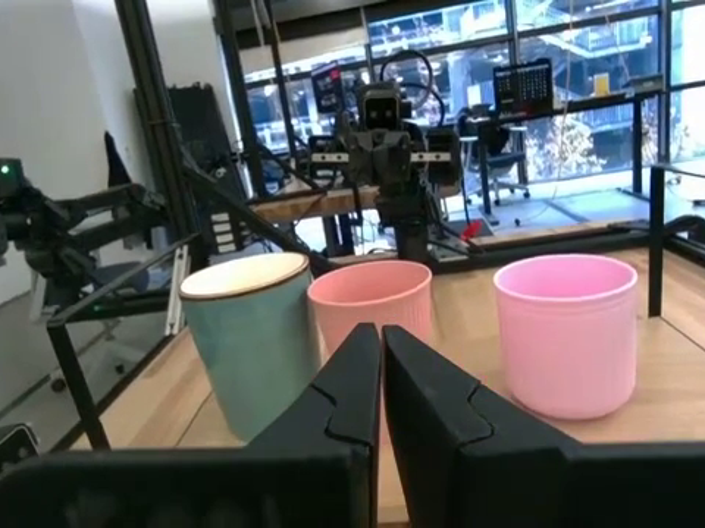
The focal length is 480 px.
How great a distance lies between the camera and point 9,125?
12.678ft

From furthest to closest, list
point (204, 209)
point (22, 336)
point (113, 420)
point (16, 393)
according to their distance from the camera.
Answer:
point (22, 336), point (16, 393), point (204, 209), point (113, 420)

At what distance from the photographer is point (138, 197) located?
0.974 m

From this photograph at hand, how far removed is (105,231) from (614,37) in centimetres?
441.9

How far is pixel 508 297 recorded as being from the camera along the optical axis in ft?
0.988

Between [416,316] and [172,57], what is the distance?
4886 mm

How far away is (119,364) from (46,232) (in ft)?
6.666

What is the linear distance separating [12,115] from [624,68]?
5083 millimetres

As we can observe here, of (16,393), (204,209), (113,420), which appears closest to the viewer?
(113,420)

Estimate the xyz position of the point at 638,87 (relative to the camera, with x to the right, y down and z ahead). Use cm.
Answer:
(236.3, -146.4, 395.5)

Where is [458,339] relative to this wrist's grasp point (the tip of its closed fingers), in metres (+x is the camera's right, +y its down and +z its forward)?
(0.111, 0.067, 0.430)

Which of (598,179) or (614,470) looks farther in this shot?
(598,179)

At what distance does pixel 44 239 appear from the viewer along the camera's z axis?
2.577 ft

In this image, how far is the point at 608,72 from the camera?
399.6 cm

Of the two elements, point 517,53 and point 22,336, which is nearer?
point 22,336

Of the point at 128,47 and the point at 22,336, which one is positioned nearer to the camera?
the point at 128,47

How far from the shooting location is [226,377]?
0.322 meters

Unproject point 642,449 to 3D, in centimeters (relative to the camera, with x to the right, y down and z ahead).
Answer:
(2.3, 1.5, 3.8)

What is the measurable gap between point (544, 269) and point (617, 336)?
0.079m

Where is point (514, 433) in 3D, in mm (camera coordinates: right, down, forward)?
(21, 22, 62)

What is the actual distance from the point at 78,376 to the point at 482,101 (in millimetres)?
4475

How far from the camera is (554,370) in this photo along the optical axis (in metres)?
0.294

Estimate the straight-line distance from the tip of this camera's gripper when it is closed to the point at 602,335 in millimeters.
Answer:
217

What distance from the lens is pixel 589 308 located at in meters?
0.272

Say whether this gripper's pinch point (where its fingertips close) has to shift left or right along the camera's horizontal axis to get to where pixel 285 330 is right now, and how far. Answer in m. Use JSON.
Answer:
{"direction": "left", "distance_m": 0.053}

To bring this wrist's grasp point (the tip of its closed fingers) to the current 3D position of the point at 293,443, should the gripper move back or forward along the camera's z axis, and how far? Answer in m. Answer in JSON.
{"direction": "back", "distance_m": 0.052}

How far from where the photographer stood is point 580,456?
3.8 centimetres
